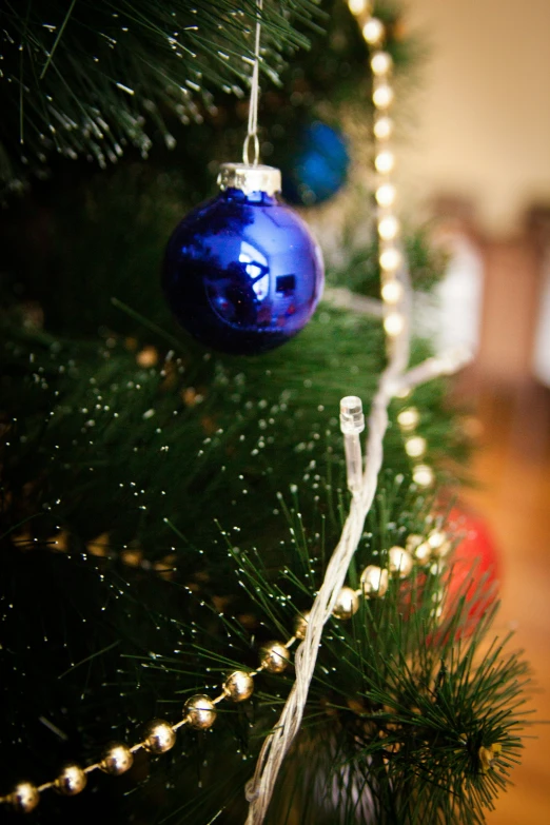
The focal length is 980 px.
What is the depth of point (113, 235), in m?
0.361
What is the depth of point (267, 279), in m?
0.250
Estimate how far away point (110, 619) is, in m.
0.256
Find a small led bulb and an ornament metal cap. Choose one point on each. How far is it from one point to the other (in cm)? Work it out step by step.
Small led bulb: at (353, 439), depth ≈ 24.6 cm
Ornament metal cap: at (250, 178), depth ≈ 25.5 cm
Offset across the image ≈ 7.3 cm
Depth offset = 25.5 - 24.6 = 0.9 cm
Distance = √(offset across the image² + depth offset²) = √(7.3² + 0.9²) = 7.4 cm
